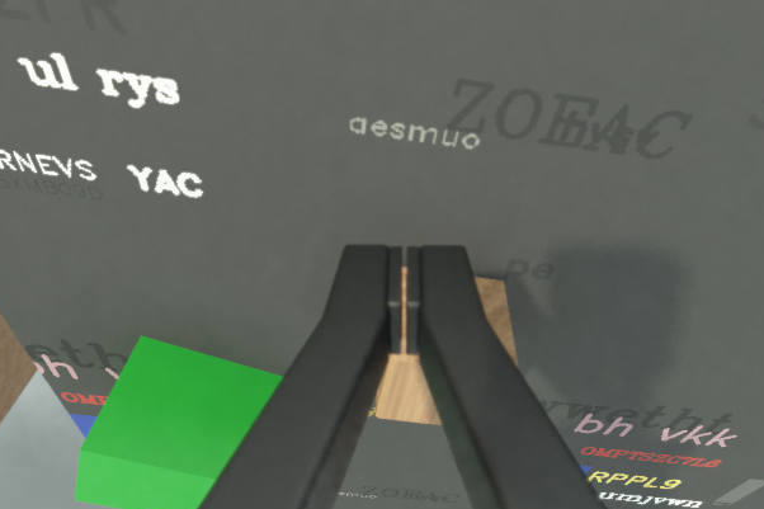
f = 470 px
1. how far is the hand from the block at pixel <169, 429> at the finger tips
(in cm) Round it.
14 centimetres.
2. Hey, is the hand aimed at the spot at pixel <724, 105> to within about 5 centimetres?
No.
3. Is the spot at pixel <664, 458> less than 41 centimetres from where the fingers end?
Yes.
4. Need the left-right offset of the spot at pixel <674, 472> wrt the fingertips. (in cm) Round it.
16 centimetres right.
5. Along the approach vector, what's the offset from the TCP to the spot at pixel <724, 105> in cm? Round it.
5 centimetres.
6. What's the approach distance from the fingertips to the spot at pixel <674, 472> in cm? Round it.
5 centimetres.
